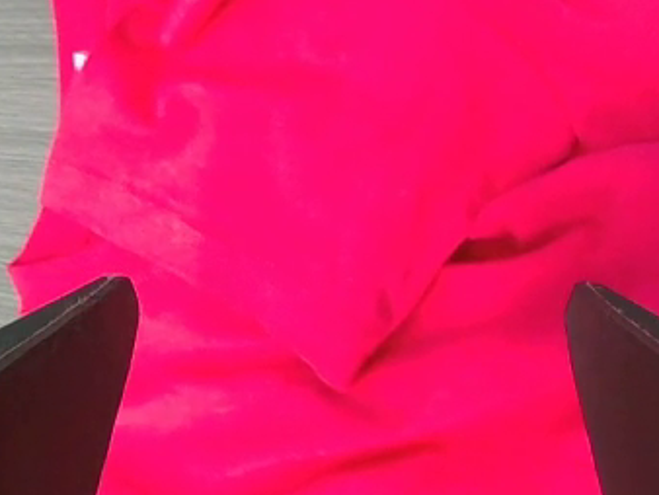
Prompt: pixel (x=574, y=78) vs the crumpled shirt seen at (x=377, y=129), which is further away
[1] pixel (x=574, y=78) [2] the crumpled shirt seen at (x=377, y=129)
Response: [2]

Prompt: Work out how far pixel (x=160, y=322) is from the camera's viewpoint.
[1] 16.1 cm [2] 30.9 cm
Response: [2]

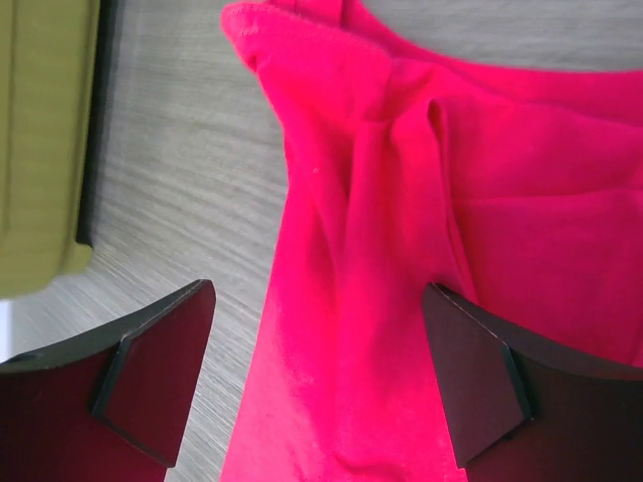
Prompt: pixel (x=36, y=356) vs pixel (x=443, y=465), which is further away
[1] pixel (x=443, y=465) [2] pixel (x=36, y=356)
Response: [1]

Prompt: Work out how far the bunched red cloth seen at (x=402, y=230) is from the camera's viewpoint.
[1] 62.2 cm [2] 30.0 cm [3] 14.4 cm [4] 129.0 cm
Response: [3]

